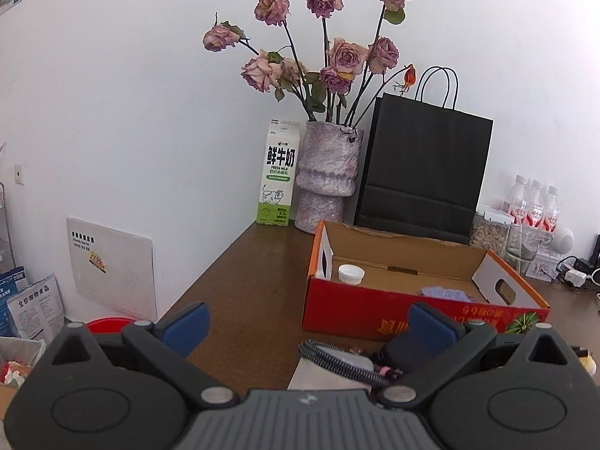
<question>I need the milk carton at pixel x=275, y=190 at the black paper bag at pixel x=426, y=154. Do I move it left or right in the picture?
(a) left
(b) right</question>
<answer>b</answer>
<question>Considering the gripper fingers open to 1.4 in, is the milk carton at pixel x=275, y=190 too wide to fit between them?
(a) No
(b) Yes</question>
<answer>b</answer>
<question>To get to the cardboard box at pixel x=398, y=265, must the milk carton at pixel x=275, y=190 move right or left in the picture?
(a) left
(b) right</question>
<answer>b</answer>
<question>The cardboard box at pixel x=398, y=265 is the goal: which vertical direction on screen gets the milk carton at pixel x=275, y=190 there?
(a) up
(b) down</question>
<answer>b</answer>
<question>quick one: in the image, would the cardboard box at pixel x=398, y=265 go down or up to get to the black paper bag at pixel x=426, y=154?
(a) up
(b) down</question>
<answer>a</answer>
